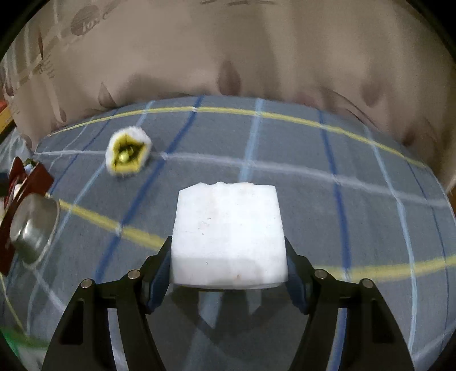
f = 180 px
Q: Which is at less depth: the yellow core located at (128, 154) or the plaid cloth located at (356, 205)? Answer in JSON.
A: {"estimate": "plaid cloth"}
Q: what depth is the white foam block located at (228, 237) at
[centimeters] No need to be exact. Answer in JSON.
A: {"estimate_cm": 10}
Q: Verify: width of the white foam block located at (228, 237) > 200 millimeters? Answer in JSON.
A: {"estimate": false}
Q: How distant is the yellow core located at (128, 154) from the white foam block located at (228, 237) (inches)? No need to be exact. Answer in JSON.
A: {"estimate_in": 6}
